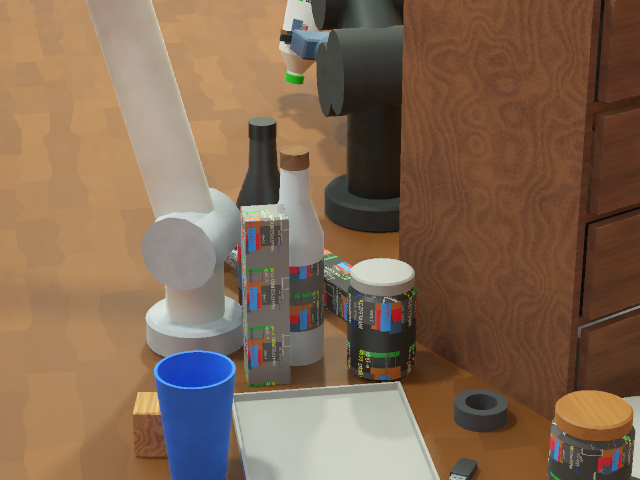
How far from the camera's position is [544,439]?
1.516 meters

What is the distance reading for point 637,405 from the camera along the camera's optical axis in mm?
1517

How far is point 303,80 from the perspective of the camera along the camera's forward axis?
2.480 metres

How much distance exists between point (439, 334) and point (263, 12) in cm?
142.0

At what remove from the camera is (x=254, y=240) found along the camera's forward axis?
5.084 feet

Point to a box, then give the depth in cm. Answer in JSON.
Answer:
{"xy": [265, 294], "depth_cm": 157.5}

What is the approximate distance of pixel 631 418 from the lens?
1.291 meters

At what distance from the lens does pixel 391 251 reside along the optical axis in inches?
76.08

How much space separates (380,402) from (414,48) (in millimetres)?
359

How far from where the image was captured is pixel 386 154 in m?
1.972

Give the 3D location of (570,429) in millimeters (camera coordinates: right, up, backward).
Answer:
(205, -155, -1286)

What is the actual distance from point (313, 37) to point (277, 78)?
23.6 cm

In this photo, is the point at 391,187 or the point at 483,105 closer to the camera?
the point at 483,105

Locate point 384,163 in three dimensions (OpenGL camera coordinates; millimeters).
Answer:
(81, 96, -1976)

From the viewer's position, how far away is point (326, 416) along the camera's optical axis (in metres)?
1.552

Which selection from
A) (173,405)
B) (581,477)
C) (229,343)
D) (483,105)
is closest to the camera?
(581,477)

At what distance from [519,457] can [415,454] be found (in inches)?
3.88

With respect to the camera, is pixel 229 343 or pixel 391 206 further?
pixel 391 206
